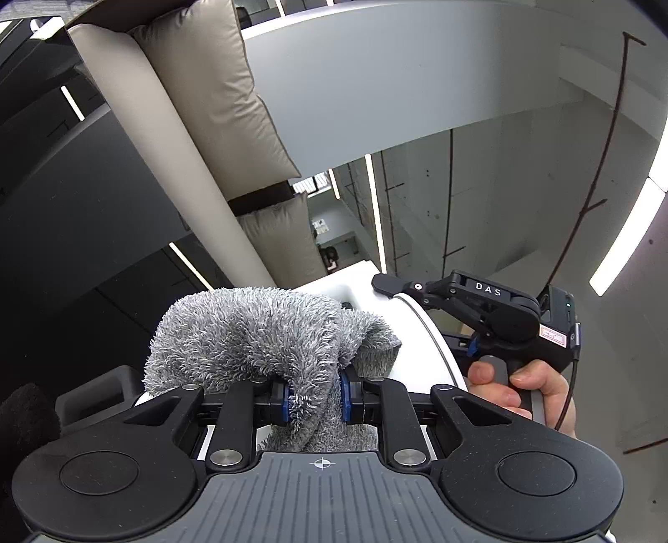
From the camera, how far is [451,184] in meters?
5.010

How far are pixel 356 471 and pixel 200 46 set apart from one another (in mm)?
1302

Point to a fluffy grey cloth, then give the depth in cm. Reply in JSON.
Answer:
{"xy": [250, 334], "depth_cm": 10.9}

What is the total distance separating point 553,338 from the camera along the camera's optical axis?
203 mm

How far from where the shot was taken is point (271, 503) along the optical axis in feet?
0.173

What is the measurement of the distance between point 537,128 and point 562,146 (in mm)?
406

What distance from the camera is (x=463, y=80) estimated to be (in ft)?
5.274

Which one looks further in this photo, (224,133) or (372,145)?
(372,145)

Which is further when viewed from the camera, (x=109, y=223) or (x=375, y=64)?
(x=109, y=223)

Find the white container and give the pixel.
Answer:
(422, 346)

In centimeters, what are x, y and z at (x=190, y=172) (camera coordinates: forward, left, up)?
(87.3, 41.0, 39.2)

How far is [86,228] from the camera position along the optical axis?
5.167 feet

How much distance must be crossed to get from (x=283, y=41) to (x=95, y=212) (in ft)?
4.866

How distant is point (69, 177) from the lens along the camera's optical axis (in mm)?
1275

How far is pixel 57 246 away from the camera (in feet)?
5.101

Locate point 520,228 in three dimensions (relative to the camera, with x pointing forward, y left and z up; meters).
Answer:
(4.118, -3.198, 1.067)

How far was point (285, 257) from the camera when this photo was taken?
5.910ft

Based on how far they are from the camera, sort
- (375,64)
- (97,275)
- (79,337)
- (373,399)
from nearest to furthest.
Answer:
1. (373,399)
2. (375,64)
3. (97,275)
4. (79,337)

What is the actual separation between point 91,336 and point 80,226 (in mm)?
1839
